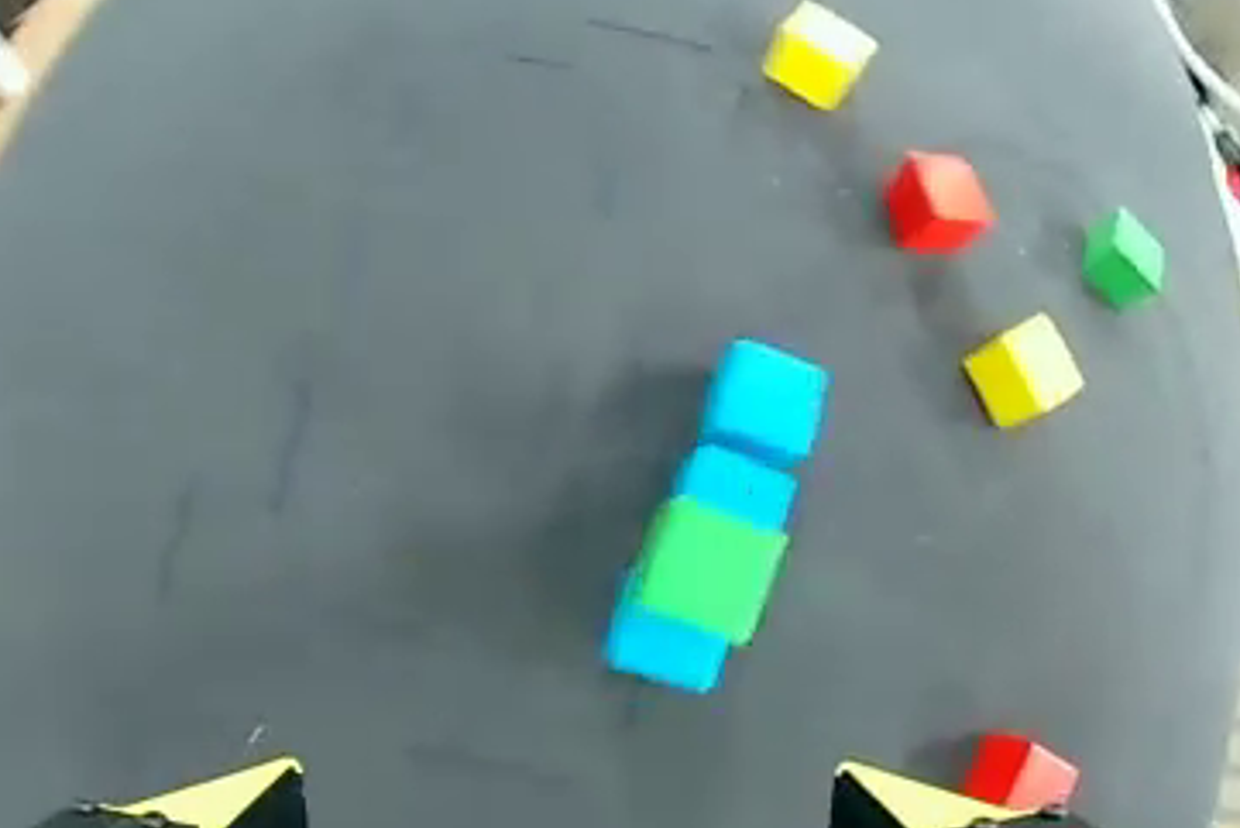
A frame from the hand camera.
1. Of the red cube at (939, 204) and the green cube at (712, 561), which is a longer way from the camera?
Depth comparison of the red cube at (939, 204) and the green cube at (712, 561): the farther is the red cube.
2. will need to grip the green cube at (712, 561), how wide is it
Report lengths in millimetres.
The green cube at (712, 561) is approximately 34mm in width.
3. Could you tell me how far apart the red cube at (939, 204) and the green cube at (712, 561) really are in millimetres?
A straight line from the red cube at (939, 204) to the green cube at (712, 561) would be 176mm long.
